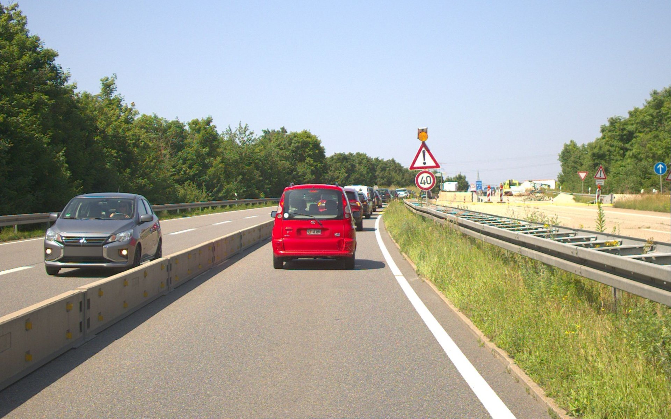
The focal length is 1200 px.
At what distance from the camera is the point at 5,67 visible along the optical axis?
44.4m

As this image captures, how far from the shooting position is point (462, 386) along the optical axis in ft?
30.7

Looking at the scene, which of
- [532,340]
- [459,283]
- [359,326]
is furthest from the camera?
[459,283]

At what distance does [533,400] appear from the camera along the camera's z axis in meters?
8.78

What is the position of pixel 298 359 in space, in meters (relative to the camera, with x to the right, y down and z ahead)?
(-0.32, 1.39, 10.80)

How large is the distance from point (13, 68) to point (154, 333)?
34.7 meters

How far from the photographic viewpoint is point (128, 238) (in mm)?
21871

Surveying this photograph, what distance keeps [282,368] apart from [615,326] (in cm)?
291

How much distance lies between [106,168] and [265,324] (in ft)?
158

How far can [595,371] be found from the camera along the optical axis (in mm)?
8758

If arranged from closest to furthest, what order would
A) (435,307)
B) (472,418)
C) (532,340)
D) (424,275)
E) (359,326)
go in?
(472,418), (532,340), (359,326), (435,307), (424,275)

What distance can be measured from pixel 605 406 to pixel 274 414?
7.46 ft

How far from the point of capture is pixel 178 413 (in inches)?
324

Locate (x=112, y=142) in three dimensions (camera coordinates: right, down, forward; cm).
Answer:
(-1232, -348, 6673)

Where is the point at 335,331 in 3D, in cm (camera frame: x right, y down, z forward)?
(3, 138, 1317)

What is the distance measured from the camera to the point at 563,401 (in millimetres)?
8355

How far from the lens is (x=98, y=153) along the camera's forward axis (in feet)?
198

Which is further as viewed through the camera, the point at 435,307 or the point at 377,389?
the point at 435,307

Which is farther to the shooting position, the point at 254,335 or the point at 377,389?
the point at 254,335

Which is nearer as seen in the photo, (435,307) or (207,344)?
(207,344)

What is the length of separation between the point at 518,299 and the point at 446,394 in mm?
4993

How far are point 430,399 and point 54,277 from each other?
13.0 m

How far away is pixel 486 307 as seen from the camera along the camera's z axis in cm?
1414
